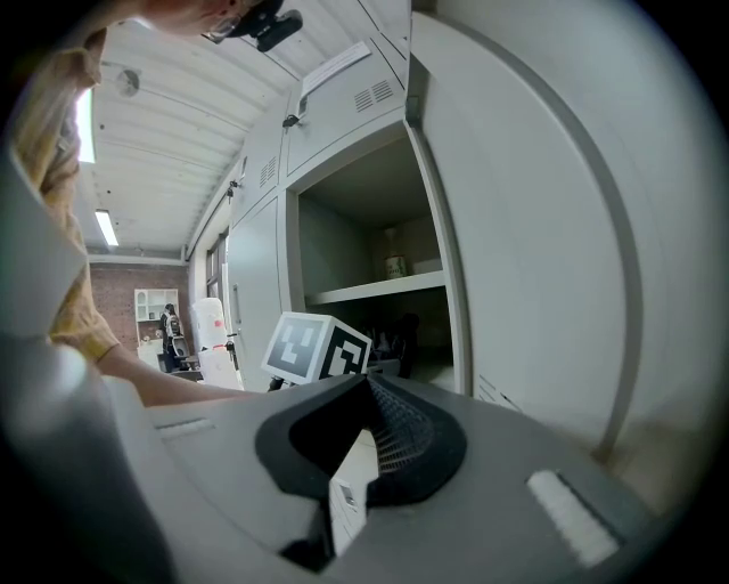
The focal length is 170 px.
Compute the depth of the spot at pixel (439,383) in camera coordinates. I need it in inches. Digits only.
12.5
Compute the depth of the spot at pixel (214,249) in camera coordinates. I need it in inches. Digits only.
112.2
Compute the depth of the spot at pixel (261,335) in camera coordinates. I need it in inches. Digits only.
12.9
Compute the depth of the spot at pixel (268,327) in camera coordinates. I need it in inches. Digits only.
12.3
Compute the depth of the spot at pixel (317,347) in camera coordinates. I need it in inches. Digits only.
6.1
